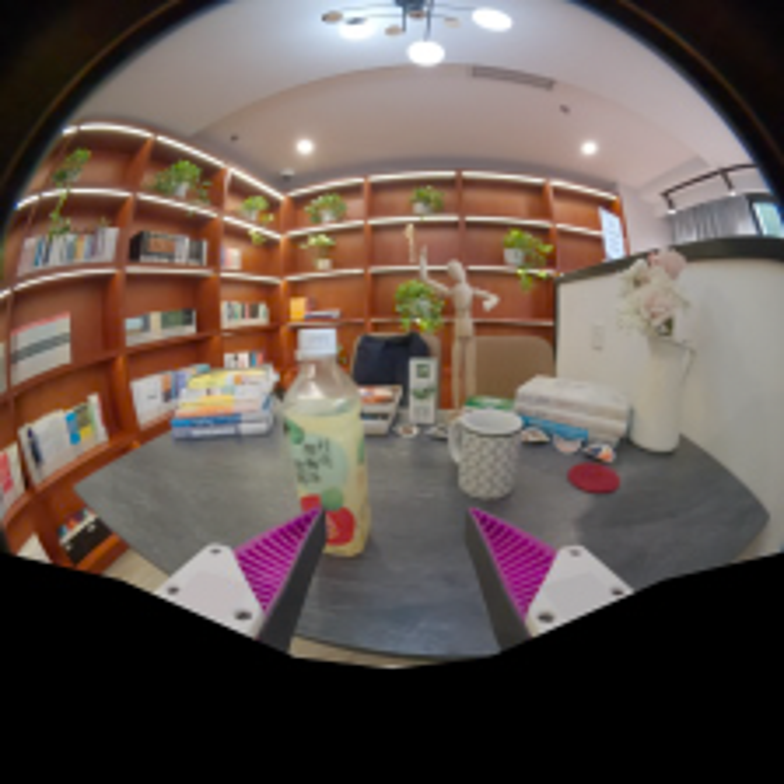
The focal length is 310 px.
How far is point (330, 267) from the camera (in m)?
2.57
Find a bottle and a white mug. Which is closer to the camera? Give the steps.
Bottle: at (323, 421), depth ~ 22.7 cm
White mug: at (484, 442), depth ~ 34.0 cm
Depths: 22.7 < 34.0
Answer: bottle
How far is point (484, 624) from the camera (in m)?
0.17
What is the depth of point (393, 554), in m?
0.27
